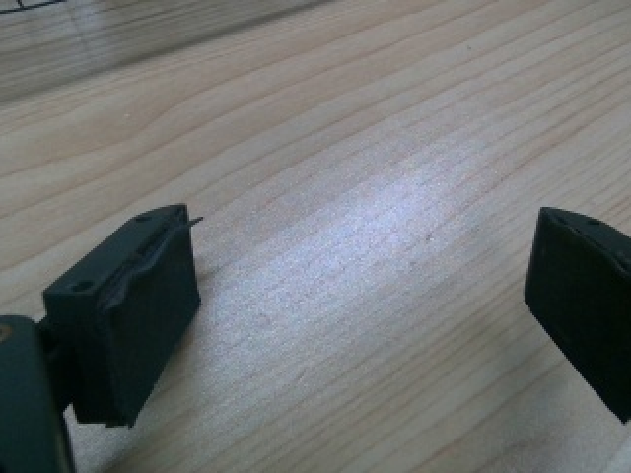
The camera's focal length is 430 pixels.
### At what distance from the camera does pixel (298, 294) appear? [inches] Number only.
4

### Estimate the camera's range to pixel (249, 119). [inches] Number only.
5

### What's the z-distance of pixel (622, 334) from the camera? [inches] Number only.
3

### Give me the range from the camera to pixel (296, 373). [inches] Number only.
4

